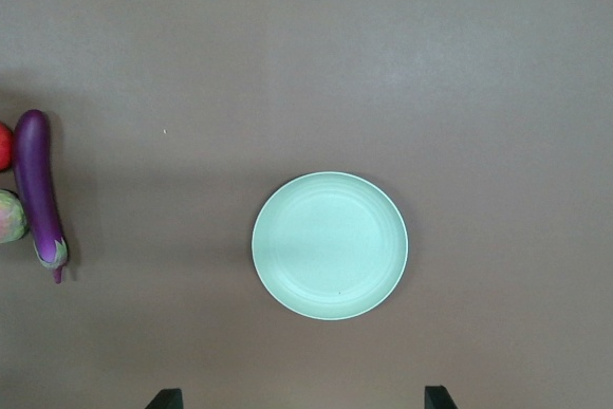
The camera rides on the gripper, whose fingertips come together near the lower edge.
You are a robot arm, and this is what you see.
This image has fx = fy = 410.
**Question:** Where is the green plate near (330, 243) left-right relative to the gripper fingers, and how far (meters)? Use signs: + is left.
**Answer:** -0.014

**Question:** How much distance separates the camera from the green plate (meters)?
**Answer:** 0.607

